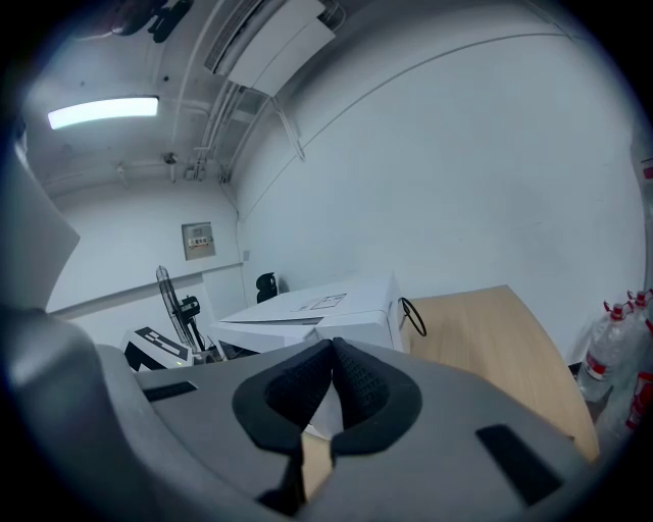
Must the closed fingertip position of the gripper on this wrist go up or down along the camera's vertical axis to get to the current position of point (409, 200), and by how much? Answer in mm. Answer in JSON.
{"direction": "up", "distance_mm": 426}

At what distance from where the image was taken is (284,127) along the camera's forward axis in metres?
1.402

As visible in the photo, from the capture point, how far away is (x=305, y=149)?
127.1 cm

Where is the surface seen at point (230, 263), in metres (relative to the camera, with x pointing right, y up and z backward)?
(-1.681, -0.012, -2.382)

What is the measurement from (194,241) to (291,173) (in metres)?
1.940

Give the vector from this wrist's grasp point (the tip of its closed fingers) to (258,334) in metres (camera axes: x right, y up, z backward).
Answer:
(-0.087, -0.044, -0.081)

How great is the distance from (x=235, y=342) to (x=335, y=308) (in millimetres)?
195

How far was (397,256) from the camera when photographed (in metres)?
0.939

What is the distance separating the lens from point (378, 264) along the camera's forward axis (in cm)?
103.8

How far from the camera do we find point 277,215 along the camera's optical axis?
1714mm

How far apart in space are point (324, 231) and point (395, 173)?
698mm

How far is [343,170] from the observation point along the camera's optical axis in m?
1.071

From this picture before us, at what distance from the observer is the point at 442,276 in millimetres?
775

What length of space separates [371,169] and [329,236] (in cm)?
60.3

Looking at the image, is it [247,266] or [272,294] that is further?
[247,266]

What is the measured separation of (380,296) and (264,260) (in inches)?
82.03

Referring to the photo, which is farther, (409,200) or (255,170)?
(255,170)

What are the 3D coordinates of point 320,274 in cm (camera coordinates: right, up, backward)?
(-7.3, -11.0, -141.8)

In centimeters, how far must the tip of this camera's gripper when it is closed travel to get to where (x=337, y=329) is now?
6.7

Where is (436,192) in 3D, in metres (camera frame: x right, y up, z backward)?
(0.597, 0.394, -0.718)

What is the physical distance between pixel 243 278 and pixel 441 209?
9.258 ft

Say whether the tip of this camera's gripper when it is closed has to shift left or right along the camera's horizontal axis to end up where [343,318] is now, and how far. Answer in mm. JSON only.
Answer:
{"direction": "right", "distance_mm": 24}

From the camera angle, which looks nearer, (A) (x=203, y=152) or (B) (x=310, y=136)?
(B) (x=310, y=136)

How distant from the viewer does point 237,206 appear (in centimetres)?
247.9

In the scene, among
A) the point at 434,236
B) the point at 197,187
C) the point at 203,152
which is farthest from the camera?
the point at 197,187

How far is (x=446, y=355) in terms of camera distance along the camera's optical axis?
342 mm

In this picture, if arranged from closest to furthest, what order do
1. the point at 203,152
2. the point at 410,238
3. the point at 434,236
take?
the point at 434,236 < the point at 410,238 < the point at 203,152
